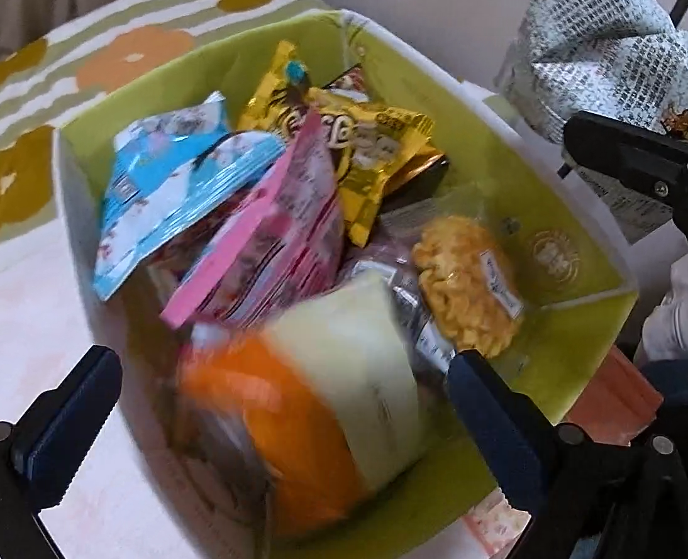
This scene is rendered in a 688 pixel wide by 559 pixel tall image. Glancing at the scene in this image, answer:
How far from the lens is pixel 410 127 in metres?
0.213

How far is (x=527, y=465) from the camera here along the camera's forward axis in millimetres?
72

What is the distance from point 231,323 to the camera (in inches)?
6.60

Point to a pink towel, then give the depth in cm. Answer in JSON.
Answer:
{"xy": [35, 309], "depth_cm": 26.5}

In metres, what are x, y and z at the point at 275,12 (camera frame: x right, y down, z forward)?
(-0.148, -0.649, 0.773)

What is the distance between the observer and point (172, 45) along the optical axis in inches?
27.87

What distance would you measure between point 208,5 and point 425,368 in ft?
3.441

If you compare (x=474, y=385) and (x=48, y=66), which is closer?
(x=474, y=385)

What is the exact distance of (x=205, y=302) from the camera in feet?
0.494

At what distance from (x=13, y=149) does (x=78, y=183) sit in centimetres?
63.2

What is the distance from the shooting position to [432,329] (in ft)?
0.685

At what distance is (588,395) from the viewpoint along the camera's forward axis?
0.260 meters

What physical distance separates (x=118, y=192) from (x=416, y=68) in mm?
209

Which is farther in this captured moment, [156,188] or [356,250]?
[356,250]

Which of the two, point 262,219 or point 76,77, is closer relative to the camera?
point 262,219

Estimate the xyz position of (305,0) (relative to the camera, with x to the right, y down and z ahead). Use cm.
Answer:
(-7.5, -70.5, 79.8)

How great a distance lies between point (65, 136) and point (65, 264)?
5.44 inches

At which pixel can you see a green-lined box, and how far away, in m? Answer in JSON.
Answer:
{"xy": [576, 259], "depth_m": 0.203}

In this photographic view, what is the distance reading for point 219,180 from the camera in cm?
17.8
